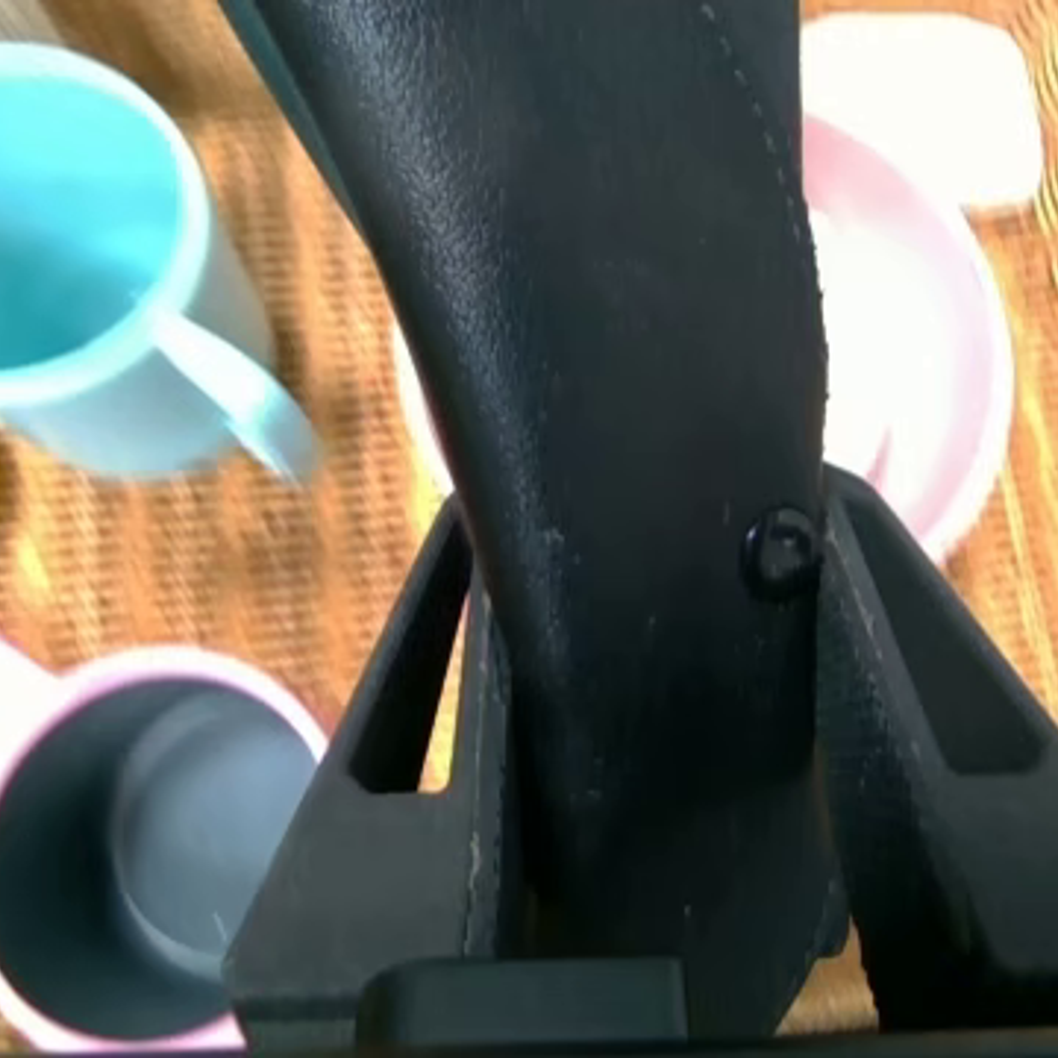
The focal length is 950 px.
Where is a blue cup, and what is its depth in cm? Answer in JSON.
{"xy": [7, 251], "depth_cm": 24.8}
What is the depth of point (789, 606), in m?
0.100
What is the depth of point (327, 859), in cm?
7.4
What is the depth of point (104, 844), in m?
0.252
